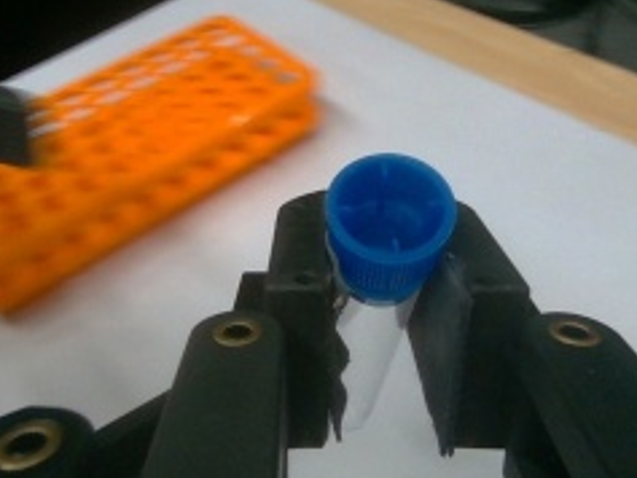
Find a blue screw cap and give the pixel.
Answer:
[385, 243]

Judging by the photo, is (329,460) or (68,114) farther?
(68,114)

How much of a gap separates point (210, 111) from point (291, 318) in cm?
30.4

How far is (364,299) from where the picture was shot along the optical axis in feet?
0.285

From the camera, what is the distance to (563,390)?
62 millimetres

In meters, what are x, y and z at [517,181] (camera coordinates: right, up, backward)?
(0.120, 0.035, -0.352)

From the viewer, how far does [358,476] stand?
253 millimetres

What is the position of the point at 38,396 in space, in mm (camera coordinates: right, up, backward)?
(-141, -79, -296)

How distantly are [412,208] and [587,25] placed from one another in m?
1.712

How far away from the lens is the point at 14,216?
1.032 ft

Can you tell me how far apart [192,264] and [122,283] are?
0.041 m

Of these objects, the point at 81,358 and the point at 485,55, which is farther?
the point at 485,55

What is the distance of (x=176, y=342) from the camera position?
307mm

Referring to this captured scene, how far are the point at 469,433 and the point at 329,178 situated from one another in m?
0.297

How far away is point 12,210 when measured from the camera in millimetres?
318

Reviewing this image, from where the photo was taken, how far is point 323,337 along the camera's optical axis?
7.6cm

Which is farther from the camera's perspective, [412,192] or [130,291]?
[130,291]

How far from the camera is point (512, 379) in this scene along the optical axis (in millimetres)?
77
